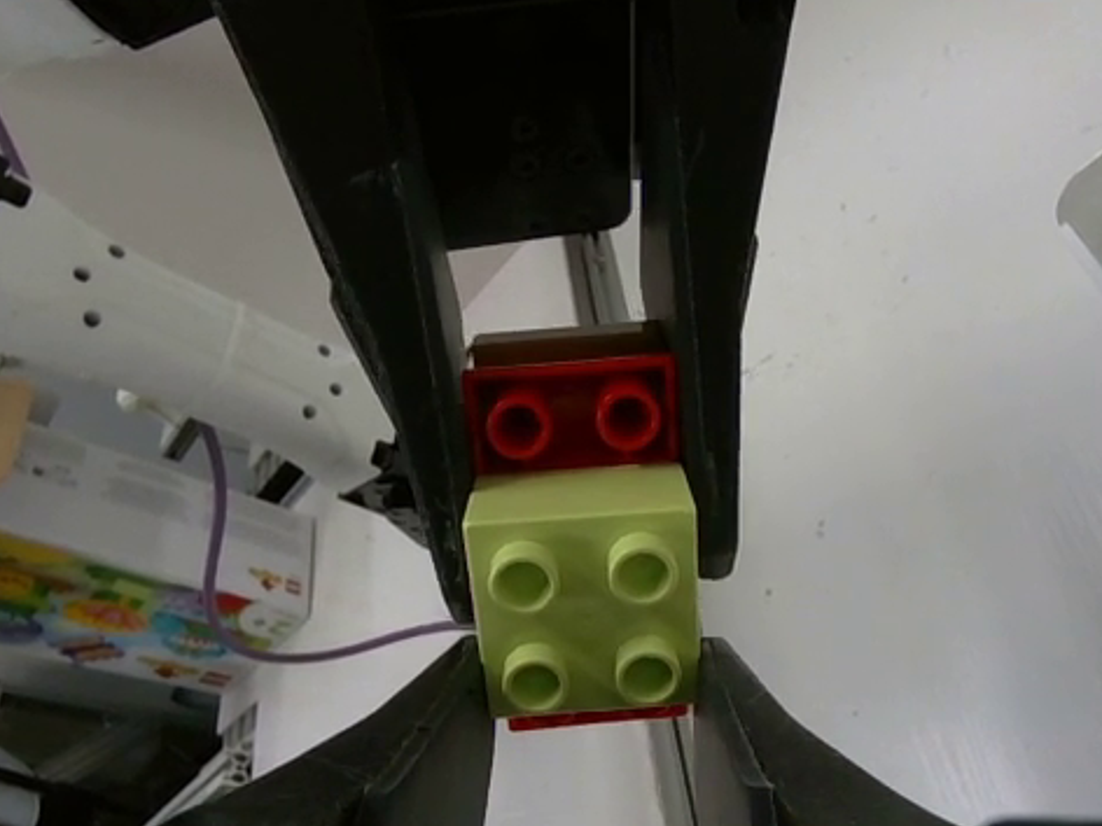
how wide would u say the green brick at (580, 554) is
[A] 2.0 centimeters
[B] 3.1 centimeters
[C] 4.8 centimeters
B
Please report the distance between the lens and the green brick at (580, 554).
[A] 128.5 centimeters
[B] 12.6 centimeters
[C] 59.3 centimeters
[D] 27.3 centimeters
B
